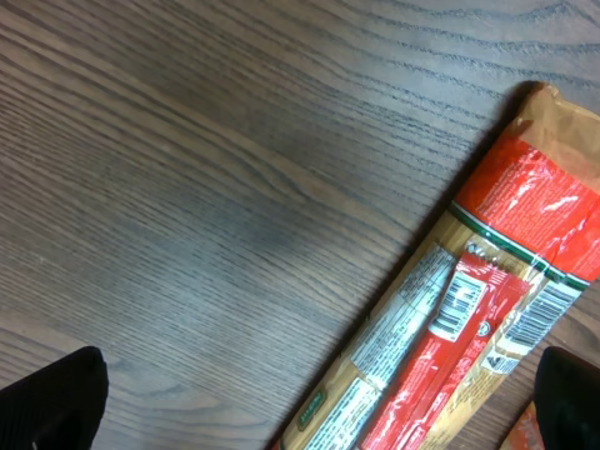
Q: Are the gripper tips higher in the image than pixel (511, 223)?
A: no
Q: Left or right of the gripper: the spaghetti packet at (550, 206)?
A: right
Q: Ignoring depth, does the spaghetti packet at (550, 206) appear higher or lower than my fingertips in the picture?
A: higher
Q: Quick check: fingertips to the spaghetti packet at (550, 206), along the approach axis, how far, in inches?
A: 4 inches
